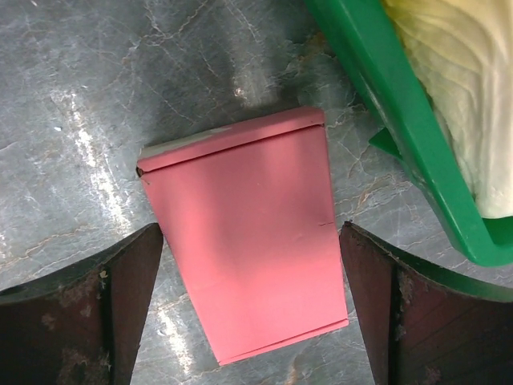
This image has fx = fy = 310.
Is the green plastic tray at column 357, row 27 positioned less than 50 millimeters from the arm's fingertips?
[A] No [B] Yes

[A]

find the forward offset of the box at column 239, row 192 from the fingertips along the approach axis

7 millimeters

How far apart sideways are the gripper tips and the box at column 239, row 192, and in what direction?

left by 5 millimeters

